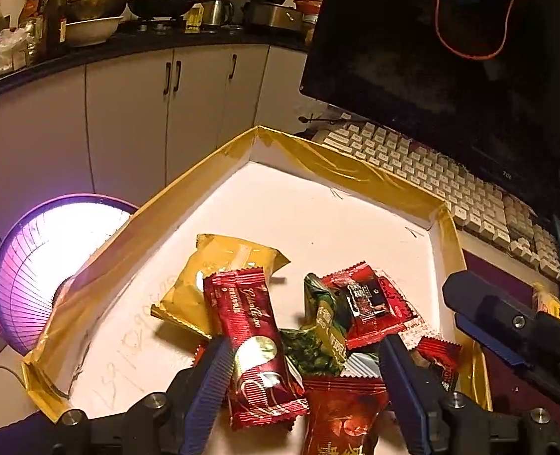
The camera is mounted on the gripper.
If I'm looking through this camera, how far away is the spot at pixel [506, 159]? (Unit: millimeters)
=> 375mm.
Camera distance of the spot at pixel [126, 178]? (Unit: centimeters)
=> 103.4cm.
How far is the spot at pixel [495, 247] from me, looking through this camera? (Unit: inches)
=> 12.8in.
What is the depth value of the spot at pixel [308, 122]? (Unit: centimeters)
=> 42.2cm.
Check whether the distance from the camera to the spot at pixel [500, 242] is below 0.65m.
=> Yep.
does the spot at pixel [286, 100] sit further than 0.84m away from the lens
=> Yep.
